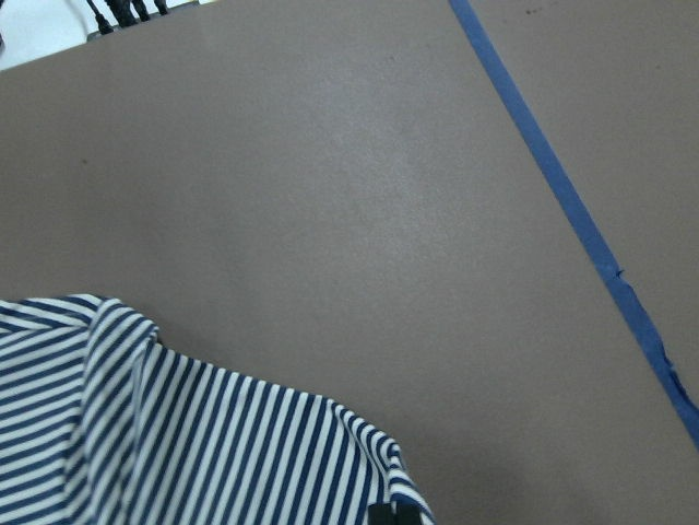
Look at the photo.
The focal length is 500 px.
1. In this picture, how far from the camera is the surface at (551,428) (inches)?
7.9 inches
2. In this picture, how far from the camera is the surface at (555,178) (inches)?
9.4 inches
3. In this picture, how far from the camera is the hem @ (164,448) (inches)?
8.0 inches
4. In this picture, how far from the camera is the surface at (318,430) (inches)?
8.0 inches
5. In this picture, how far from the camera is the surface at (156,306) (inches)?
9.1 inches
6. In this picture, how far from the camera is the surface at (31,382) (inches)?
8.7 inches
